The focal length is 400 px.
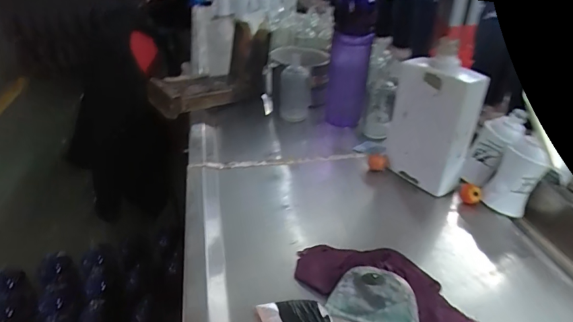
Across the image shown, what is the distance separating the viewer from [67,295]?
969mm

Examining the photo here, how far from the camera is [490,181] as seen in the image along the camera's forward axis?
22.35 inches

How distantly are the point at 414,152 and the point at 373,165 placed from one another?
0.07 m

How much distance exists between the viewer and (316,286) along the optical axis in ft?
1.43

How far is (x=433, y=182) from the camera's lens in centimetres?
56.1

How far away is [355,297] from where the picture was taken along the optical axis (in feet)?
1.28

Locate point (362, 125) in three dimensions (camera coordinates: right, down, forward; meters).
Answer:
(0.148, -0.069, 0.777)

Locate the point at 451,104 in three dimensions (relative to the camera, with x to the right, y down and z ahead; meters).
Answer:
(0.211, -0.072, 0.507)

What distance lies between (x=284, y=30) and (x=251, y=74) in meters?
0.23

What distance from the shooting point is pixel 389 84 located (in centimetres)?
68.4

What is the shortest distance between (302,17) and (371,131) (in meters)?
0.60

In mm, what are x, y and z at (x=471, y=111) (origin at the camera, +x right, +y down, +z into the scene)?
(239, -64, 513)

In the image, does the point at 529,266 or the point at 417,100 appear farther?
the point at 417,100

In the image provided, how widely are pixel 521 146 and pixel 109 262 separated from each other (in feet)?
3.23

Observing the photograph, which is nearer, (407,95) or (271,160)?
(407,95)

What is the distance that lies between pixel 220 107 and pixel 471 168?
0.49 meters

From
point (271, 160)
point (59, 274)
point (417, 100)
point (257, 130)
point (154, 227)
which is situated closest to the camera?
point (417, 100)

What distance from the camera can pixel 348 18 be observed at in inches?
26.58

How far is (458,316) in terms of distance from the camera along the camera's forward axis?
15.33 inches

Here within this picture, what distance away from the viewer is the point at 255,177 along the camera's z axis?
0.62m

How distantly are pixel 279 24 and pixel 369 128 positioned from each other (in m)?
0.53

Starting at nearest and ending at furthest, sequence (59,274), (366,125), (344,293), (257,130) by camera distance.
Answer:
(344,293) < (366,125) < (257,130) < (59,274)

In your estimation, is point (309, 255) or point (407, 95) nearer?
point (309, 255)
